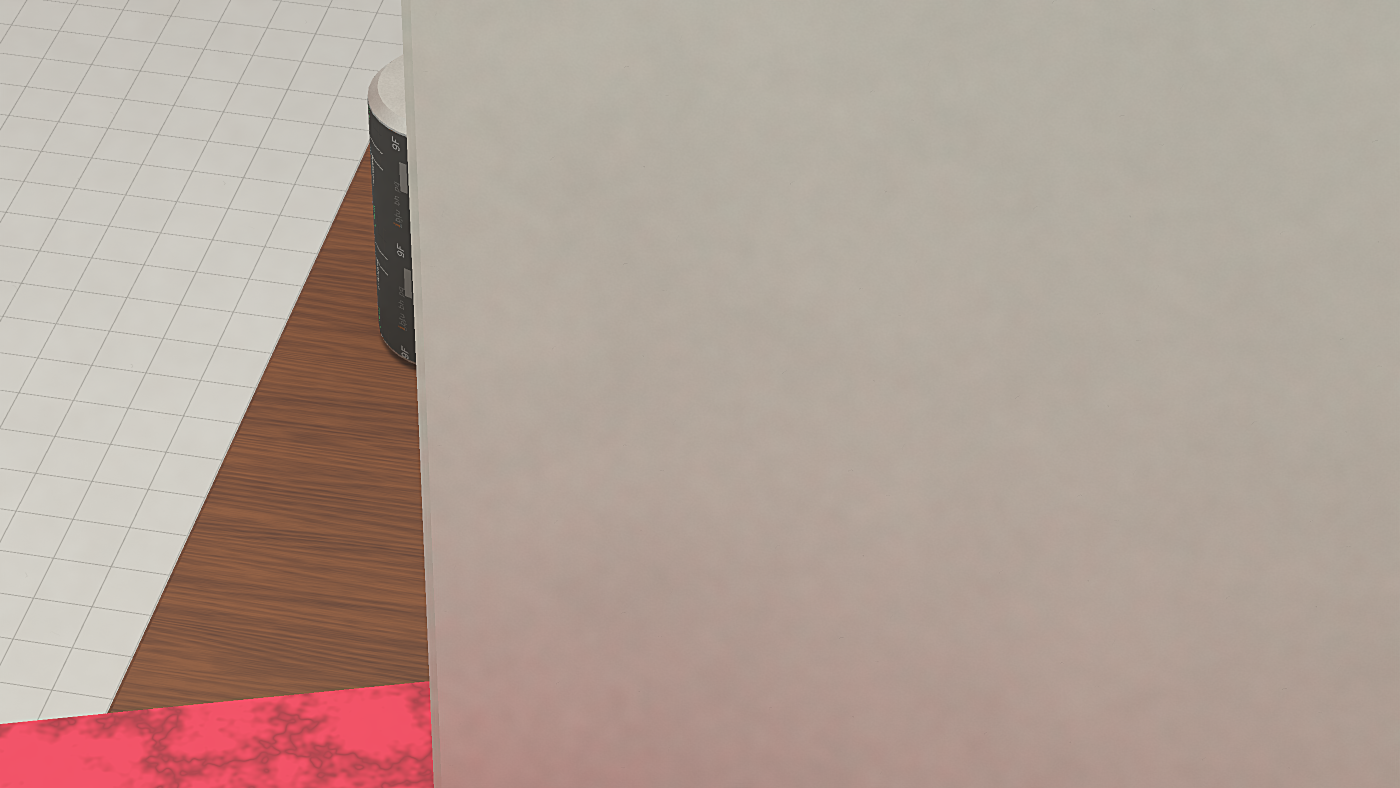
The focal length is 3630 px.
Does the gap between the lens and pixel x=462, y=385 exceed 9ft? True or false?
false
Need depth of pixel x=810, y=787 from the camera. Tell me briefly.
Somewhere near 4.0ft.
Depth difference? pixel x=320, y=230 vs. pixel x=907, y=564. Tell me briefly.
It's 4.8ft farther away.
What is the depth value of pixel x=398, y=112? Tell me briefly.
The depth is 4.6ft.
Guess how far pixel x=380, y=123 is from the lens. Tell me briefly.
The depth is 4.6ft.
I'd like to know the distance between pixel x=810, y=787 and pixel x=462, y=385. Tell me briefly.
It's about 0.6ft.
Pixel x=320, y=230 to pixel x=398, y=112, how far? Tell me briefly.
I'd say 3.9ft.
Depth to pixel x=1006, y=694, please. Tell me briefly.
Roughly 3.8ft from the viewpoint.
